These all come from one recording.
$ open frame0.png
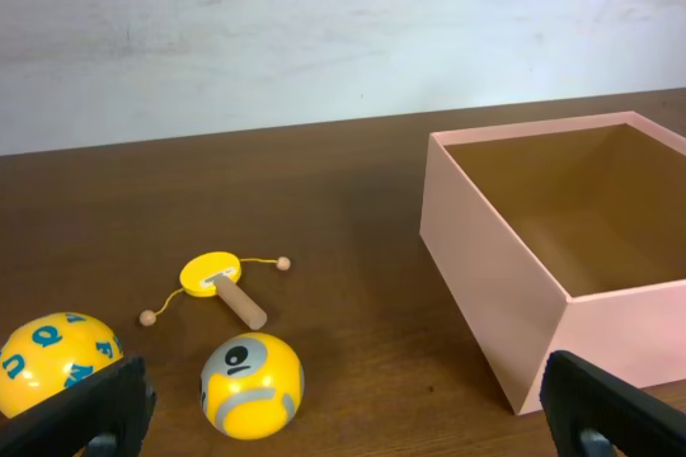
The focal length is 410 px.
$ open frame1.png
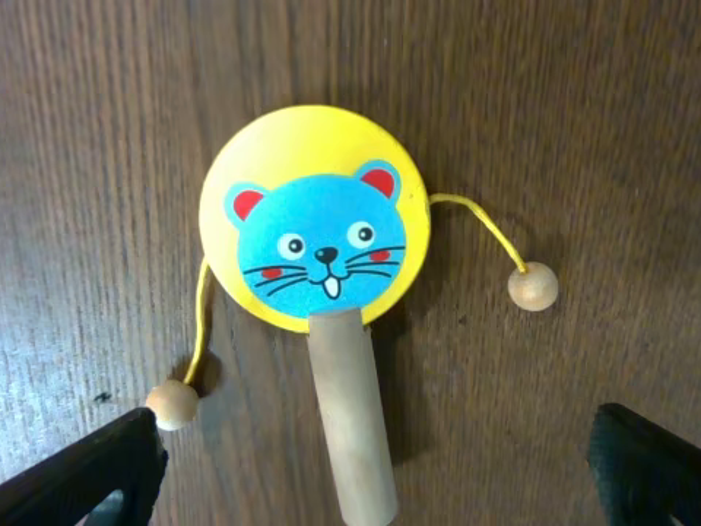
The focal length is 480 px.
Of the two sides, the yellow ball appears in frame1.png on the right.
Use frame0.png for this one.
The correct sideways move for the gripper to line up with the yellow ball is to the left.
